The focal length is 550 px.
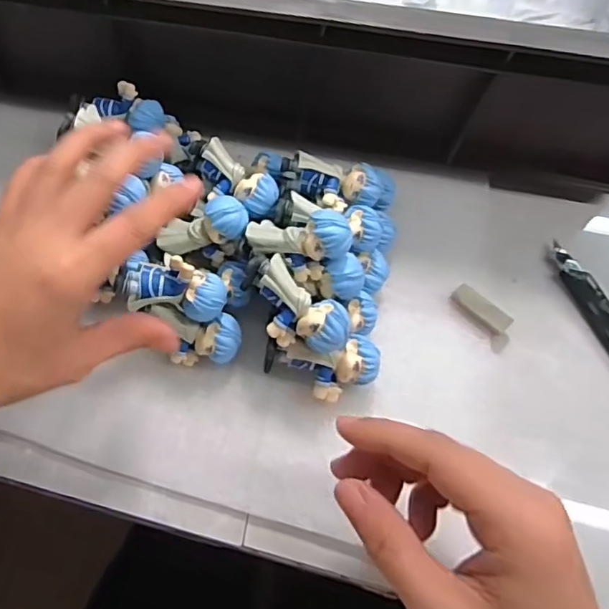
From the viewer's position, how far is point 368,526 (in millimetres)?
247

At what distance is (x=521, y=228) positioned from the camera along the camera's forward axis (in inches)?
16.13

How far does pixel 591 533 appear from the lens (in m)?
0.350

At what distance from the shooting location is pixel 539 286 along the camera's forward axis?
1.282ft

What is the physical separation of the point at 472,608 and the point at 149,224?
0.183 metres

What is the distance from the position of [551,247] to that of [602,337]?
0.204 ft

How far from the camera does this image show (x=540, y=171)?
0.420m

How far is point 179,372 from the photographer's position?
32.8cm

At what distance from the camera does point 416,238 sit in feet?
1.287

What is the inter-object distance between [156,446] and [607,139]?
34.1 centimetres

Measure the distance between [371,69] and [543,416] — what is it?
0.778ft

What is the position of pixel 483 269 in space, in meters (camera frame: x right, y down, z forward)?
(0.111, -0.029, 0.394)

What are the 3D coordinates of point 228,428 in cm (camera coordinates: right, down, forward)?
(-4.8, 6.6, 32.4)

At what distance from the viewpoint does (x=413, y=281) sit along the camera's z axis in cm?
37.7

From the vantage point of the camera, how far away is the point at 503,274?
395 mm

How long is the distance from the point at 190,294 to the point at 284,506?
0.120 metres

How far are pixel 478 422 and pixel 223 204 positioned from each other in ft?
0.619

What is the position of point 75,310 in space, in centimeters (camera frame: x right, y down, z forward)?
(-9.6, 0.2, 21.6)
